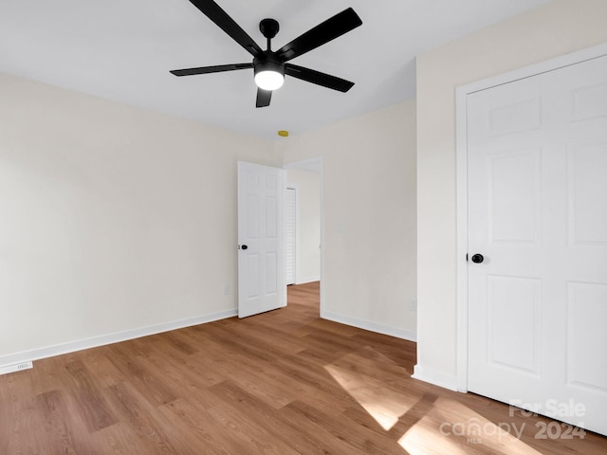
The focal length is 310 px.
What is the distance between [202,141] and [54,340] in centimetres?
266

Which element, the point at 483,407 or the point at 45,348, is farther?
the point at 45,348

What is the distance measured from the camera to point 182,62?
254cm

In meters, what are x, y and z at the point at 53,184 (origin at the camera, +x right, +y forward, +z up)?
(-2.38, 2.95, 0.41)

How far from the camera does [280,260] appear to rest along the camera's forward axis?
470 centimetres

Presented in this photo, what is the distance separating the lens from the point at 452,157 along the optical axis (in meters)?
2.29

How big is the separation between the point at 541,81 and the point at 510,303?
143cm

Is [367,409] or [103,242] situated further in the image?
[103,242]

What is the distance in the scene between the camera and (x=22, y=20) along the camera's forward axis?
6.62 ft

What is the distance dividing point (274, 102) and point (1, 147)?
2.50m

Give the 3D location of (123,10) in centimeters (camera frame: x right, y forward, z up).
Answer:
(-112, 193, 135)

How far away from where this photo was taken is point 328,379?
2451mm

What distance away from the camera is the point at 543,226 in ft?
6.32

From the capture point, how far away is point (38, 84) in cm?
288

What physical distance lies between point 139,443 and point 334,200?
3.13 meters

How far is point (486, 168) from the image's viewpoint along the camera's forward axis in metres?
2.14

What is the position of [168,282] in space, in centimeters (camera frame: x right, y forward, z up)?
(-162, 371, -65)

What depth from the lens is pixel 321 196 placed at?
421 centimetres

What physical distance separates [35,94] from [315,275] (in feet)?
18.7

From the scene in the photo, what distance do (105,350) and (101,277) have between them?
2.40 ft

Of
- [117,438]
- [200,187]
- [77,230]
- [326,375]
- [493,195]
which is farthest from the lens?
[200,187]

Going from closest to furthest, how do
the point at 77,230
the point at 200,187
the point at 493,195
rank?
the point at 493,195 → the point at 77,230 → the point at 200,187

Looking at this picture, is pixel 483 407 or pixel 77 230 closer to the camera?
pixel 483 407
